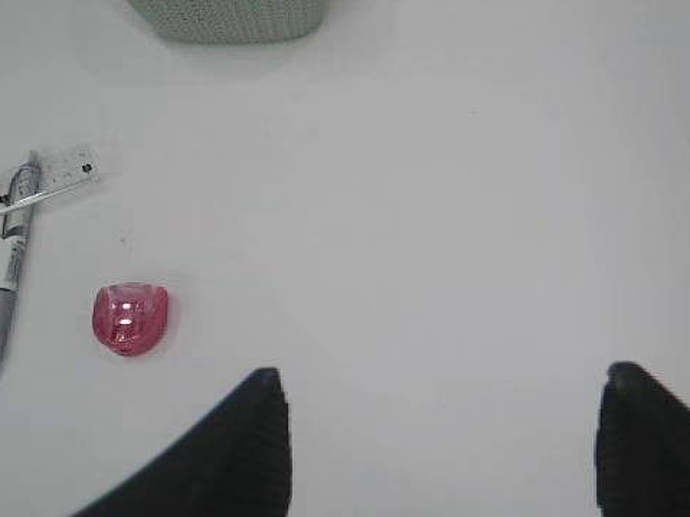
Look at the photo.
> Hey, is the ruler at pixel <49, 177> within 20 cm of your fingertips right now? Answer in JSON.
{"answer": false}
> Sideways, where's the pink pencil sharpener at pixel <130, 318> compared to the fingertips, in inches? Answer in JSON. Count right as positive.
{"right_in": -6.7}
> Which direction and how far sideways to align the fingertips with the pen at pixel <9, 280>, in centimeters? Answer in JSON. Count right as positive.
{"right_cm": -24.5}
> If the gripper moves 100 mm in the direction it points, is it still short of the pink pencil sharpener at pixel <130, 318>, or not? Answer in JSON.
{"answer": true}
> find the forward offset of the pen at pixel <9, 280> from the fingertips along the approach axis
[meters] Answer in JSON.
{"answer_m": 0.273}
